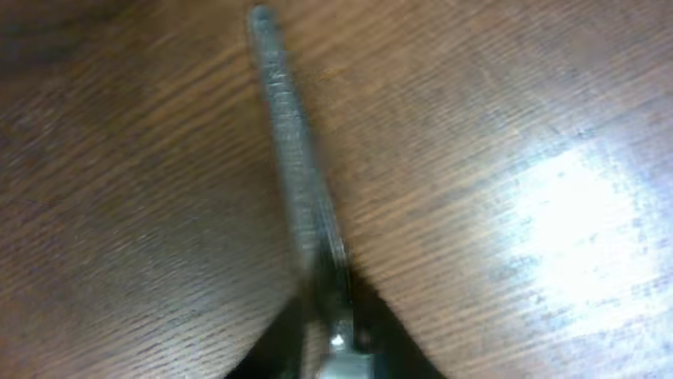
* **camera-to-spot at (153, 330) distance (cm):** 10.4
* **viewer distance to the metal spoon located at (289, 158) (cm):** 8.4
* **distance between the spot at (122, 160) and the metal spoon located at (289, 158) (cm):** 4.4
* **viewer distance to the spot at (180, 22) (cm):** 7.6
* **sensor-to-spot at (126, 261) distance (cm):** 9.7
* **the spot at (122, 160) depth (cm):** 8.7
